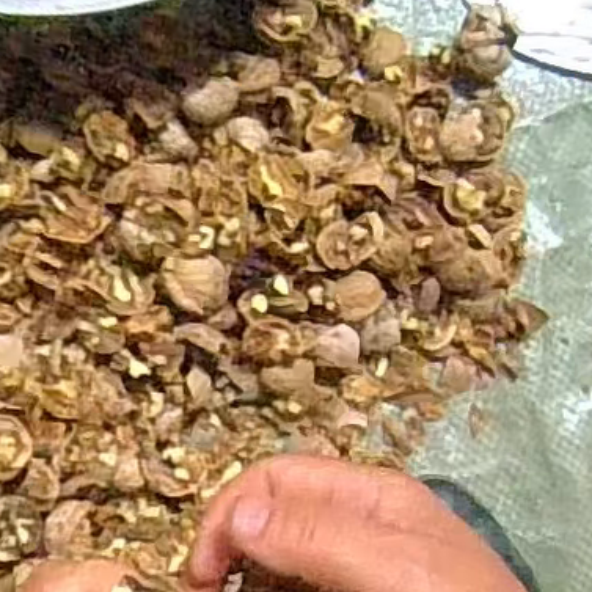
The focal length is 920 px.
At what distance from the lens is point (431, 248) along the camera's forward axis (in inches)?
19.81

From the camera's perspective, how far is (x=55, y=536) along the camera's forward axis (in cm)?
46.9

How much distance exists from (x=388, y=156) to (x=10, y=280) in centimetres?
21.2

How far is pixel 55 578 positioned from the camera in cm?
25.9

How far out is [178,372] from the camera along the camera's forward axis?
47.7cm

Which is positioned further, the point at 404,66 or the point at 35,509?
the point at 404,66

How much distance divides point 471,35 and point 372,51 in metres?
0.055

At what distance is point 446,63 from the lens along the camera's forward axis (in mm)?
520

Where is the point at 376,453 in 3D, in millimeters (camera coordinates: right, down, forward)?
(44, 86, 500)

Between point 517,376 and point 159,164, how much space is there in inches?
9.01

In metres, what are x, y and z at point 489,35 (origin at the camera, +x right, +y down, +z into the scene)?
(0.106, -0.143, 0.503)

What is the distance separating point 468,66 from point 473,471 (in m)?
0.227

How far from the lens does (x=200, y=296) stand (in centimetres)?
46.3

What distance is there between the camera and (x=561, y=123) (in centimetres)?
53.1

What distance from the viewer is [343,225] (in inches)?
18.85

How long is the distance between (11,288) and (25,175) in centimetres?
5.9

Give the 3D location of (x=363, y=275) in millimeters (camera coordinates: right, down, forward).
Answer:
(36, -11, 489)

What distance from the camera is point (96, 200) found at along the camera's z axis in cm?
48.4
